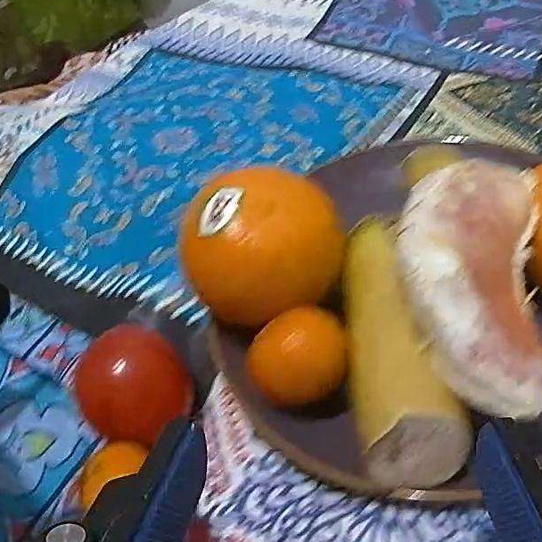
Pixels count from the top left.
If the box drawn around the smaller tangerine seen at (299, 353) is expanded until it covers the red tomato seen at (134, 384) too, which vertical edge of the box stays where it was, the left or right one? right
Counting pixel columns from the left edge, does the peeled citrus segment come after the middle column? yes
Someone sees this photo directly on a screen. Which half, right or left, should they look at to find the red tomato seen at (134, 384)? left
If pixels are streamed from the bottom row upward, does the red tomato seen at (134, 384) arrive after the peeled citrus segment? no
Put a dot at the midpoint of the smaller tangerine seen at (299, 353) and the peeled citrus segment: is the peeled citrus segment to the dot's right or left? right
